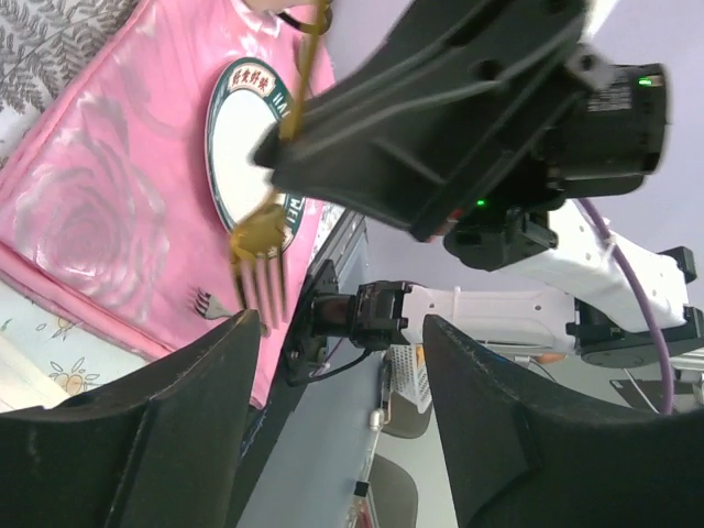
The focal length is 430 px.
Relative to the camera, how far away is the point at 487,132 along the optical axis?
161 mm

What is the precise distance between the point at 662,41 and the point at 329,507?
0.840 m

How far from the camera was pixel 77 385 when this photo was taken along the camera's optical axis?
0.273 metres

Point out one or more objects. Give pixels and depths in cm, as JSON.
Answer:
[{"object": "pink rose-patterned placemat", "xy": [99, 198], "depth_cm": 27.1}, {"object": "slim gold-coloured metal fork", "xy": [261, 237], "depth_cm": 13.7}, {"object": "round white green-rimmed plate", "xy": [237, 132], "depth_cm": 42.1}]

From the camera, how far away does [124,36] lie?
0.277 m

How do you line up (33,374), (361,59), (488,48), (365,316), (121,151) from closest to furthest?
(488,48) < (33,374) < (121,151) < (365,316) < (361,59)

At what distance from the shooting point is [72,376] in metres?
0.269

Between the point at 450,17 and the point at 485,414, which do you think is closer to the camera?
the point at 485,414

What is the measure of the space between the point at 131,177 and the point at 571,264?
328mm

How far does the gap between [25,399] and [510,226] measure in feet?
1.030

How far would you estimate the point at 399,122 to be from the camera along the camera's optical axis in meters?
0.129

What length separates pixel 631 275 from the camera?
13.55 inches

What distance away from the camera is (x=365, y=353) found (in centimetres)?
58.1

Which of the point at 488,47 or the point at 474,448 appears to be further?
the point at 488,47

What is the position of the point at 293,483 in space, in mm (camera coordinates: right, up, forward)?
(-69, -296, 589)

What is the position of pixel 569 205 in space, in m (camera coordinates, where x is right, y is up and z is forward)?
(0.170, 0.047, 0.323)

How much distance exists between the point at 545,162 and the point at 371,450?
86.3cm

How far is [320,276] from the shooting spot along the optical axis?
641 millimetres
